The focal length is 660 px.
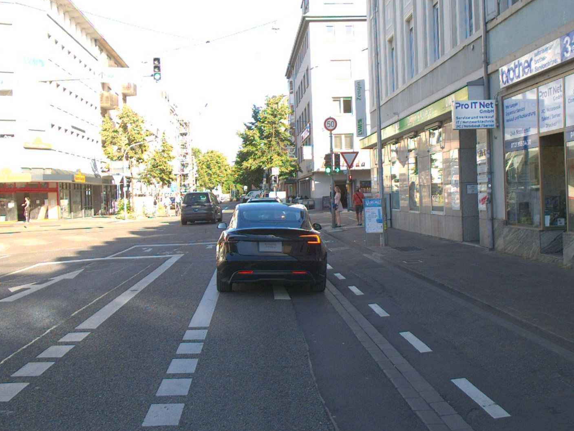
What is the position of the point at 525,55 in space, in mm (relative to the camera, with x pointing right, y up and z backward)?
(4767, 3046, -12989)

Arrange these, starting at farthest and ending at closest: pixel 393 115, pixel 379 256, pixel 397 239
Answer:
1. pixel 393 115
2. pixel 397 239
3. pixel 379 256

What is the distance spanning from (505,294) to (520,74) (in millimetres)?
5618

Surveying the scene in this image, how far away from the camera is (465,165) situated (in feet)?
57.0

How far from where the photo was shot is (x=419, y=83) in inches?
835

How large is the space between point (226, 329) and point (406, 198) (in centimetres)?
1652

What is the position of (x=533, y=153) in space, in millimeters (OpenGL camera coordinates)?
(5482, 1310, -14490)

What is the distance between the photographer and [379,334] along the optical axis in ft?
25.0

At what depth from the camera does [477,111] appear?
14559 millimetres

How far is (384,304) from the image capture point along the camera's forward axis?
954cm

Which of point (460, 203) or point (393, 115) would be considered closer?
point (460, 203)

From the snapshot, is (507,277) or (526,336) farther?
(507,277)

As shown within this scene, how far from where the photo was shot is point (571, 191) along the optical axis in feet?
47.4

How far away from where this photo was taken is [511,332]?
7.03 meters

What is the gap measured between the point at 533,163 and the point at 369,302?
21.7 feet

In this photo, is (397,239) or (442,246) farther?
(397,239)

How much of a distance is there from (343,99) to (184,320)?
2002 inches

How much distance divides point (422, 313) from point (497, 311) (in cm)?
99

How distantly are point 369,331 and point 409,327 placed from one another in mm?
484

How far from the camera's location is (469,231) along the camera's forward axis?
57.1 feet

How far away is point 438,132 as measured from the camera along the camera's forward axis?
18805 millimetres

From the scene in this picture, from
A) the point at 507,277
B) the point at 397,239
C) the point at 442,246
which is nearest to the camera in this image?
the point at 507,277

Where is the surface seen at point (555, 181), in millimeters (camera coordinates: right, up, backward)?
(5977, 720, -14486)
